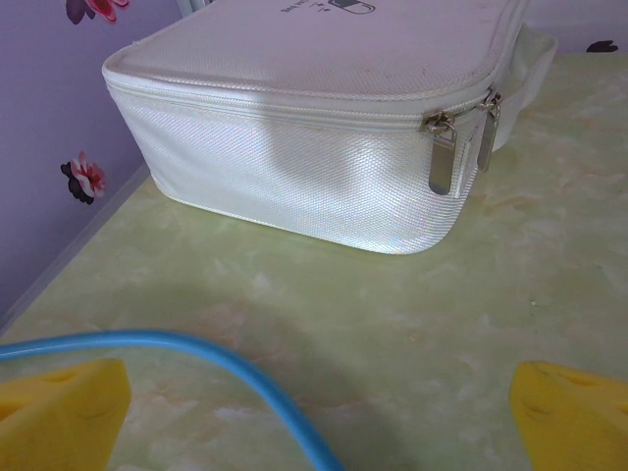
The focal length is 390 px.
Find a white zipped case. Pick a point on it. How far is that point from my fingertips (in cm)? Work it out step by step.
Where the fingertips would meet: pixel (318, 355), depth ≈ 9.5 cm
White zipped case: pixel (324, 147), depth ≈ 17.5 cm
Ahead = object depth − fingertip depth = 17.5 − 9.5 = 8.0 cm
Right of the fingertips ≈ 0.4 cm
Down from the fingertips ≈ -7.0 cm
Distance = √(ahead² + right² + down²) = √(8.0² + 0.4² + (-7.0)²) = 10.6 cm
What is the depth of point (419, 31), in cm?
19.7
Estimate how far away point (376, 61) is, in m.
0.177
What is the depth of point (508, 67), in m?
0.196
